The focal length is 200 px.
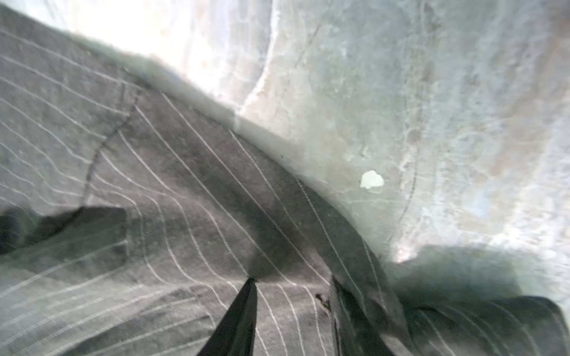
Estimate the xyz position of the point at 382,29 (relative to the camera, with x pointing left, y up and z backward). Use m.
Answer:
(-0.032, 0.046, -0.064)

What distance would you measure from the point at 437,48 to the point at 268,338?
0.481 ft

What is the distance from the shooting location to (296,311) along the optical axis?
0.331 feet

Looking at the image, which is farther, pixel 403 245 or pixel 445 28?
pixel 403 245

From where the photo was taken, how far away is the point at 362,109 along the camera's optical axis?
72 mm

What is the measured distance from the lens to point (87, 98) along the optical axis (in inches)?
3.78

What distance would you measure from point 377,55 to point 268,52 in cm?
3.9

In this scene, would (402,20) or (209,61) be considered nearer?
(402,20)

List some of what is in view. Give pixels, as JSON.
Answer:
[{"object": "cloth", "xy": [184, 190]}]

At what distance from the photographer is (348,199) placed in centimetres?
8.2

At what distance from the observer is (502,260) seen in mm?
73

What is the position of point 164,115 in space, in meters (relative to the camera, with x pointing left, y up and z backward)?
(0.054, 0.027, -0.092)

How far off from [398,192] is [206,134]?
83 millimetres

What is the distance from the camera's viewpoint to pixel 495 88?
6.0cm

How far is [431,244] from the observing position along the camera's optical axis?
7.8 cm

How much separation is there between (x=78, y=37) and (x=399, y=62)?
136 millimetres

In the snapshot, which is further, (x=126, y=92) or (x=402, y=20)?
(x=126, y=92)

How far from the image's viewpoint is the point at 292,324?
0.345 feet
